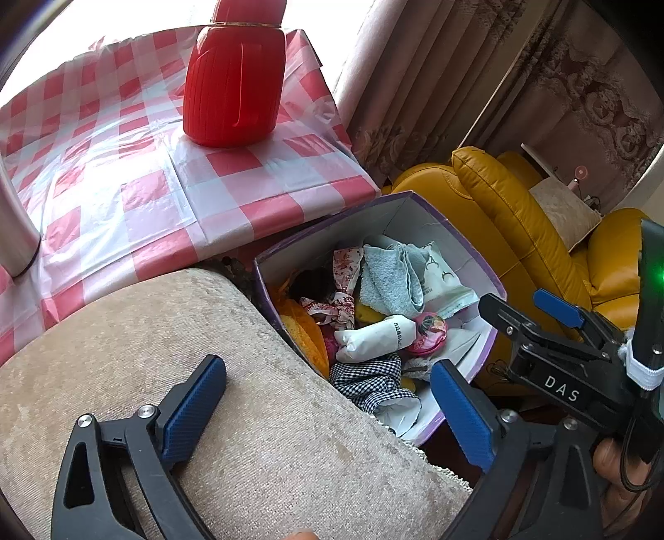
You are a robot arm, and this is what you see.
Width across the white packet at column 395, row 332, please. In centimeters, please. Around 3.5 cm across.
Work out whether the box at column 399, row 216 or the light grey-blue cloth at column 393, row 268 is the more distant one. I'd go with the box.
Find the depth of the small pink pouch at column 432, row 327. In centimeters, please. Roughly 31.0 cm from the viewpoint.
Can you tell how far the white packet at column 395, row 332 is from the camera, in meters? Depth: 0.266 m.
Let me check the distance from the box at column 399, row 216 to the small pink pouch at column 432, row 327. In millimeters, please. Roughly 206 mm.
